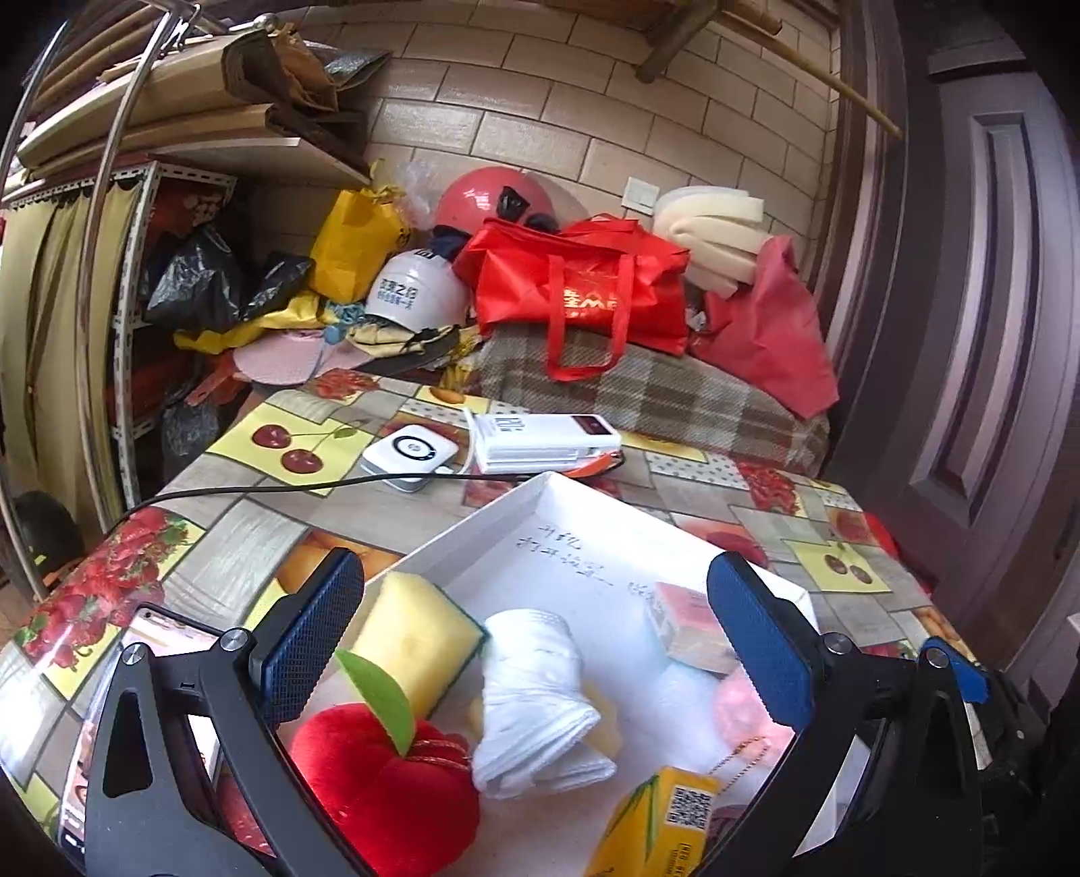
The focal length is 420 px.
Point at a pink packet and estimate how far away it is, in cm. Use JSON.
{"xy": [682, 618], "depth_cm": 20.9}
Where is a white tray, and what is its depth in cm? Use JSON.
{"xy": [473, 527], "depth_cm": 25.8}
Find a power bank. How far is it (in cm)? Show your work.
Location: (541, 442)
Endpoints: (471, 443), (621, 447)
Apparent size = sqrt((621 - 471)**2 + (447 - 443)**2) = 150 px
Real size ~ 15.6 cm
Depth = focal length * real size / apparent size = 420 * 15.6 / 150 = 43.7 cm
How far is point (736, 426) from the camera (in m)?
0.71
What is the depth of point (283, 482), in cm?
28.1
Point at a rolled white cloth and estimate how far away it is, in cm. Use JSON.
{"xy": [537, 689], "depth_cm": 13.4}
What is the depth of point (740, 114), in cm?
77.3
